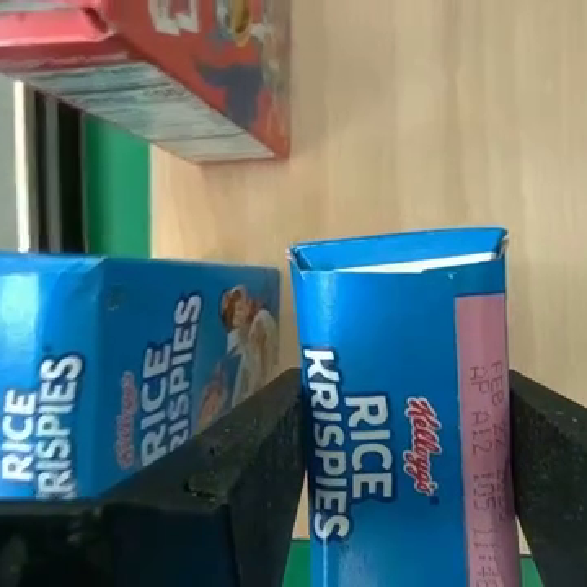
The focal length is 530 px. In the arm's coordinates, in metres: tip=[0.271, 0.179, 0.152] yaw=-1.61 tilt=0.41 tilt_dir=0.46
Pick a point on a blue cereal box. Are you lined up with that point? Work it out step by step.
Blue cereal box: at (398, 292)
Where the gripper would land: (402, 390)
Gap right in the picture ≈ 0.003 m
Gap up in the picture ≈ 0.020 m
Picture right, in the arm's axes = (cos(yaw), sin(yaw)) = (cos(-1.61), sin(-1.61)) = (-0.039, -0.999)
Picture up, in the arm's axes = (-sin(yaw), cos(yaw)) = (0.999, -0.039)
Move = gap right × picture right + gap up × picture up = 0.003 × (-0.039, -0.999) + 0.020 × (0.999, -0.039) = (0.020, -0.004) m
Target = tip + move = (0.271, 0.179) + (0.020, -0.004) = (0.291, 0.175) m
Length of the move = √(0.020² + (-0.004)²) = 0.02040 m
Lined up (within 0.02 m)? 0.02040 ≥ 0.02, so no
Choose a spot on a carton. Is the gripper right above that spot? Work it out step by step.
Carton: at (170, 66)
Where the gripper would land: (402, 390)
Gap right in the picture ≈ -0.056 m
Gap up in the picture ≈ 0.077 m
Picture right, in the arm's axes = (cos(yaw), sin(yaw)) = (cos(-1.61), sin(-1.61)) = (-0.039, -0.999)
Picture up, in the arm's axes = (-sin(yaw), cos(yaw)) = (0.999, -0.039)
Move = gap right × picture right + gap up × picture up = -0.056 × (-0.039, -0.999) + 0.077 × (0.999, -0.039) = (0.079, 0.053) m
Target = tip + move = (0.271, 0.179) + (0.079, 0.053) = (0.350, 0.232) m
Length of the move = √(0.079² + 0.053²) = 0.095 m
Lined up (within 0.02 m)? 0.095 ≥ 0.02, so no
